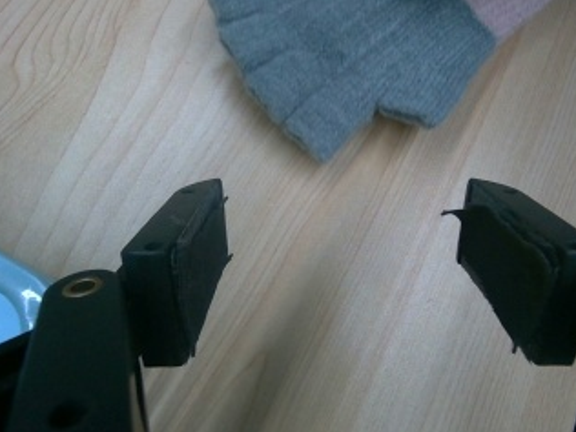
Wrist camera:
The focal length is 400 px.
the surface at [93, 319] or the surface at [82, 225] nearer camera: surface at [93, 319]
real distance the surface at [183, 370] to the surface at [82, 225] (inches): 3
straight-line distance the surface at [416, 383] to the surface at [81, 241] (inches): 6
the surface at [183, 370] observed depth (inches): 6
farther item, the surface at [385, 405] vs the surface at [154, 338]: surface at [385, 405]
camera range to the surface at [81, 241] (inches): 6
distance between the surface at [385, 405] and the surface at [93, 319] (inches): 5
the surface at [416, 383] depth from viewpoint (inches): 6
